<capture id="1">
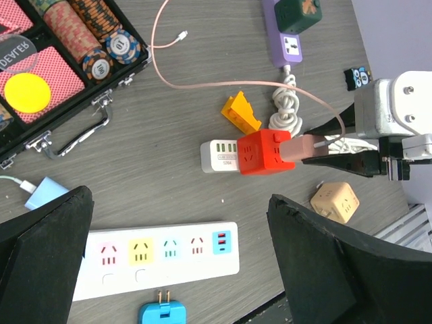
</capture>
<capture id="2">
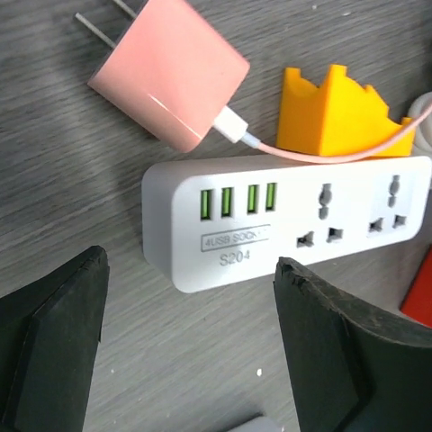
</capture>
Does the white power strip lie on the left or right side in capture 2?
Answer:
right
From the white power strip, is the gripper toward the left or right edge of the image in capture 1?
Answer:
right
